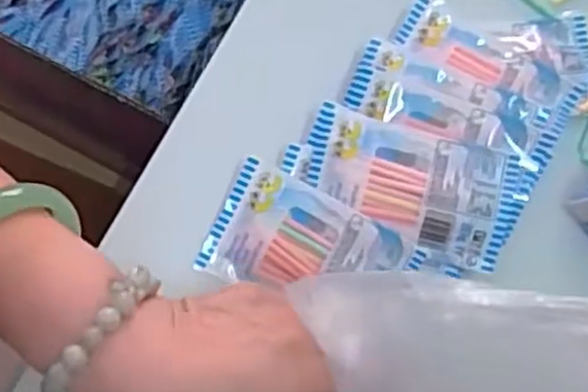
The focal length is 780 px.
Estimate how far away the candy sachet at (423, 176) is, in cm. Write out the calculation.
Edges: (308, 133), (511, 195)
Real size ≈ 10.9 cm
Size in the image = sqrt((511 - 308)^2 + (195 - 133)^2) = 212 px
Distance from the camera = focal length * real size / size in the image = 780 * 10.9 / 212 = 40.1 cm
